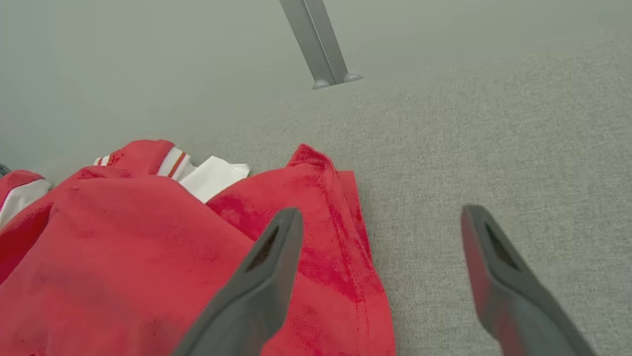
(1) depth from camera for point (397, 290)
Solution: Around 22 centimeters.
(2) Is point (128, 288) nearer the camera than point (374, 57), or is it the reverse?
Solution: Point (128, 288).
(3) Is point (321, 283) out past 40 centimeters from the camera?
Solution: Nope.
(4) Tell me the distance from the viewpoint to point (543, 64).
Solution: Around 34 centimeters.
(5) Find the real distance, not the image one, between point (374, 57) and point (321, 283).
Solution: Around 60 centimeters.
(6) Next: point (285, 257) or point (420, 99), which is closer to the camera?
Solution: Point (285, 257).
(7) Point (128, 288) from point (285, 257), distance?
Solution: Around 19 centimeters.
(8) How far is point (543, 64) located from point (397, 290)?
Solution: Around 26 centimeters.
